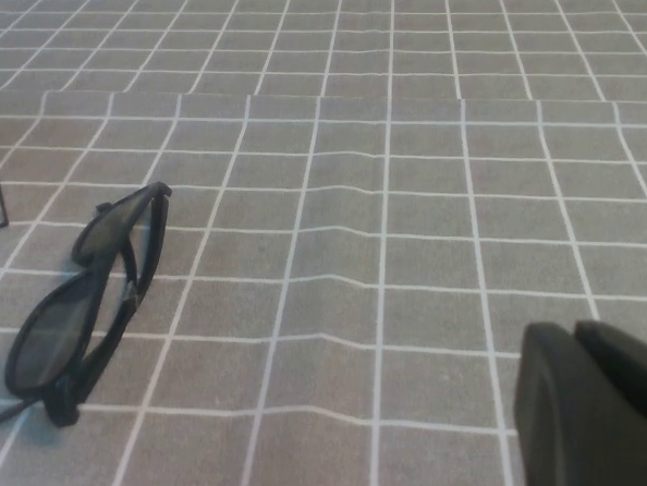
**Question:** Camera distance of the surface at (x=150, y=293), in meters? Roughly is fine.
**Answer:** 0.34

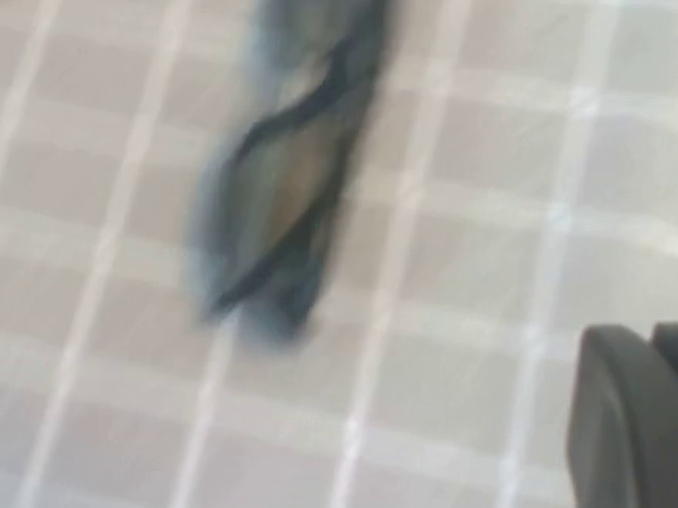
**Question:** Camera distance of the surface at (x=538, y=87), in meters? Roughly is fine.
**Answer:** 0.33

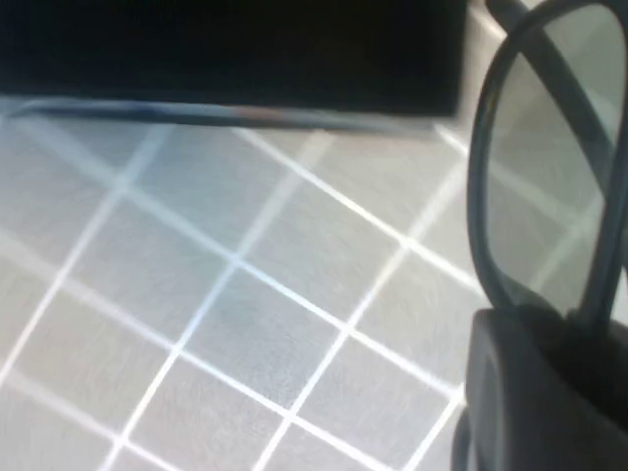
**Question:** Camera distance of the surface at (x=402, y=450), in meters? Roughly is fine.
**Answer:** 0.24

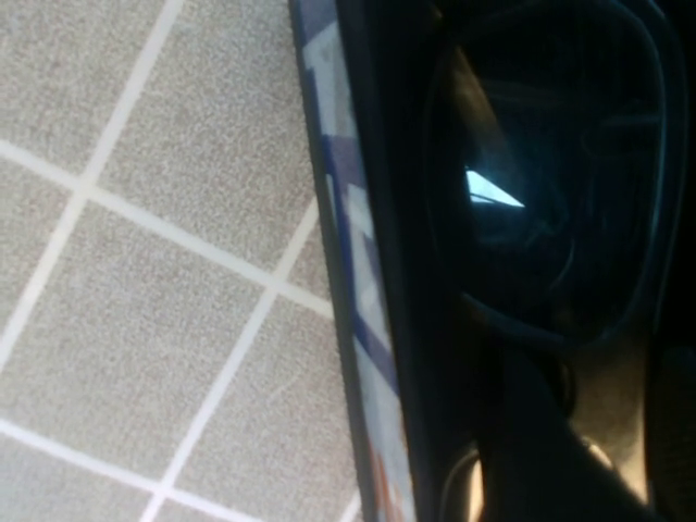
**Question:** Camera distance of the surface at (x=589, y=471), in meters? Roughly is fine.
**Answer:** 0.07

